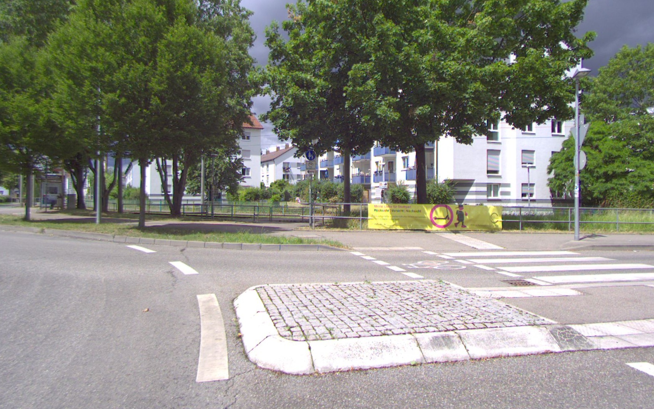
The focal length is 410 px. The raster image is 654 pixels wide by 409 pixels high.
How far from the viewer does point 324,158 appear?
58261mm

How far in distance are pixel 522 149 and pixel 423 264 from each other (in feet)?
101

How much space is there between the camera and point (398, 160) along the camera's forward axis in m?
41.1

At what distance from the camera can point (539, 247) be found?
465 inches

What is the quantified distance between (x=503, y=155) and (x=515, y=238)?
2456cm

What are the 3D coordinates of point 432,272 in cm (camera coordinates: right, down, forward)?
(204, 126, 803)

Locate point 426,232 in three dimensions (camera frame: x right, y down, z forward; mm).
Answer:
(3335, 912, 13863)

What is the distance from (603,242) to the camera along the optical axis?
1226 centimetres

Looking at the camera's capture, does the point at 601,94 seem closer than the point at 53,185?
No

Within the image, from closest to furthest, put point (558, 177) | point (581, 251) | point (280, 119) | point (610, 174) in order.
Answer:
point (581, 251) < point (280, 119) < point (610, 174) < point (558, 177)

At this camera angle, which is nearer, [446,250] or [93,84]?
[446,250]

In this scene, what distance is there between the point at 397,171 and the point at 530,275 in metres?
33.6

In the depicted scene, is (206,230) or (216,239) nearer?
(216,239)

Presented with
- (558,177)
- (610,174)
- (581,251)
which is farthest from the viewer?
(558,177)

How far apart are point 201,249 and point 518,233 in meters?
10.4

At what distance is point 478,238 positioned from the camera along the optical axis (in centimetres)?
1294

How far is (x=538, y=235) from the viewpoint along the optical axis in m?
13.9

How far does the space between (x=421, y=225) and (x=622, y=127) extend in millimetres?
24456

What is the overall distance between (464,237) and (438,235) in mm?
807

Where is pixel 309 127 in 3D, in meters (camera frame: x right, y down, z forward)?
(-0.69, -2.77, 15.14)

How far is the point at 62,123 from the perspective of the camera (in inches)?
464

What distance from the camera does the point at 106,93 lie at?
1168 centimetres

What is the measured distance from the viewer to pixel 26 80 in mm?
15256
